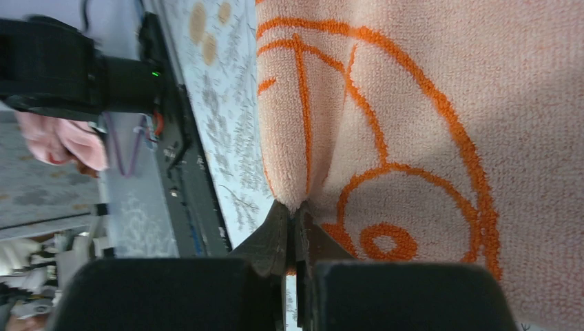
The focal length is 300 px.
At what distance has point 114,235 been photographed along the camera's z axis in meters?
0.655

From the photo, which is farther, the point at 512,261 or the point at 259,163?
the point at 259,163

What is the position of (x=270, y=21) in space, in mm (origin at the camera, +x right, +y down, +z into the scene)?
(-12, -73, 147)

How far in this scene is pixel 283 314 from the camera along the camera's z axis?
0.065 m

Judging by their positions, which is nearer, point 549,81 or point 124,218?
point 549,81

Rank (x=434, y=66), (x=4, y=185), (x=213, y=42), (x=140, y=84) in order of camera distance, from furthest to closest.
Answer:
(x=4, y=185), (x=140, y=84), (x=213, y=42), (x=434, y=66)

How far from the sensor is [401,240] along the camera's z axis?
5.32 inches

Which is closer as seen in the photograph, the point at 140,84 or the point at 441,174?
the point at 441,174

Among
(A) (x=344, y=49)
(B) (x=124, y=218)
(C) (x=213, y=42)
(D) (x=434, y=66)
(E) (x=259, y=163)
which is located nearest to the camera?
(D) (x=434, y=66)

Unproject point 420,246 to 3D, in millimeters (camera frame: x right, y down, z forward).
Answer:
(55, 34, 130)

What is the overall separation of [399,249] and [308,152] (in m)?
0.061

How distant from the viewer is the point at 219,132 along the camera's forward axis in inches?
11.07

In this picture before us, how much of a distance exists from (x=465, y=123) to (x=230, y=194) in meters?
0.206

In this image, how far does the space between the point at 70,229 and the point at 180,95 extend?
6.015ft

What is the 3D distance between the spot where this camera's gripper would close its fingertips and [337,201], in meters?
0.023

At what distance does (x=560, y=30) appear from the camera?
9.7 centimetres

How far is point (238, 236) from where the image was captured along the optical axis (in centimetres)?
26.7

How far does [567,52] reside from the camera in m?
0.096

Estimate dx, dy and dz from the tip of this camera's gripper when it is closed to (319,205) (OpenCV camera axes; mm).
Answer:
(14, 2, 10)

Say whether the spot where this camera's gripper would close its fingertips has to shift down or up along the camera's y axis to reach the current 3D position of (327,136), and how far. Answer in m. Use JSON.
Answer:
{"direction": "up", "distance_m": 0.034}

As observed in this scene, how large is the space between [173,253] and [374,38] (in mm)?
361

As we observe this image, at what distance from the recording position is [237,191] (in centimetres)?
26.5

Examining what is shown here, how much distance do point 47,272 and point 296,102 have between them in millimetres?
1048

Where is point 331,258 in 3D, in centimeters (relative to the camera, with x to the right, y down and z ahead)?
(1.0, 2.4, 8.0)

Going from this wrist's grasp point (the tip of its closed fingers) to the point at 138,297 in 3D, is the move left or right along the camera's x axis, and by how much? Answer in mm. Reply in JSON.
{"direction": "left", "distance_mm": 16}

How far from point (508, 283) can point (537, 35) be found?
87 mm

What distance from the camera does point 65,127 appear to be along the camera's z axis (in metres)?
0.647
